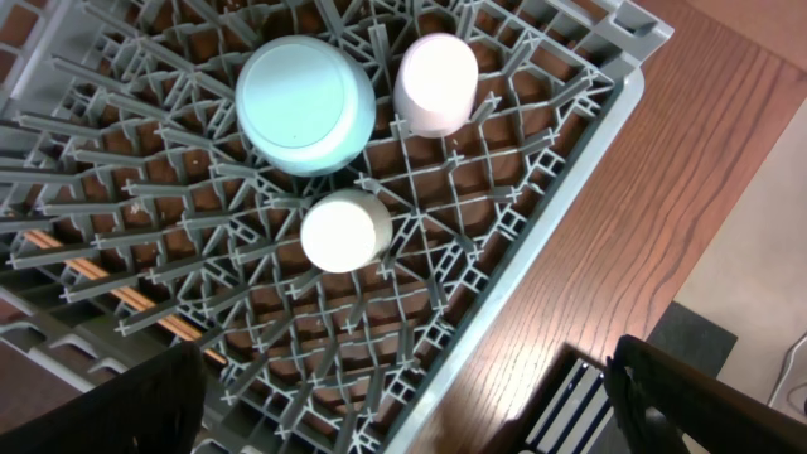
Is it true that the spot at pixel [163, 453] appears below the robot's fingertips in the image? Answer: Yes
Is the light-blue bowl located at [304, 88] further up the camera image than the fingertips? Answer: Yes
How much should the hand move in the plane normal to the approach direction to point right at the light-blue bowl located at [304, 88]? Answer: 3.0 inches to the left, 1.4 inches up
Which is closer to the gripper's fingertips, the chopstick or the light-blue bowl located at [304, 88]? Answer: The light-blue bowl
